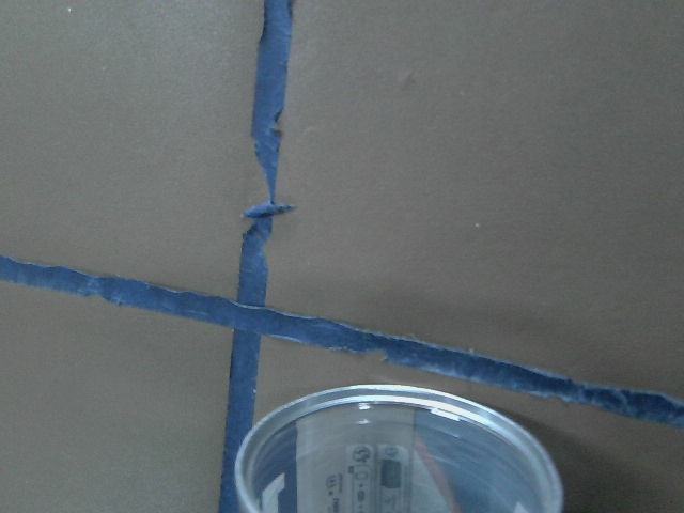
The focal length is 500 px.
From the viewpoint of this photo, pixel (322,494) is 15.1 cm away.
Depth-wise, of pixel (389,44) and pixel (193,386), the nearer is pixel (389,44).
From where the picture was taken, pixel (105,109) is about 16.7 cm away.
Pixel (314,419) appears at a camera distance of 15.3 cm.
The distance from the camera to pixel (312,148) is 15.1 cm.
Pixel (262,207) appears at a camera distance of 15.8 cm.
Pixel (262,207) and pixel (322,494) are 9.0 cm apart.
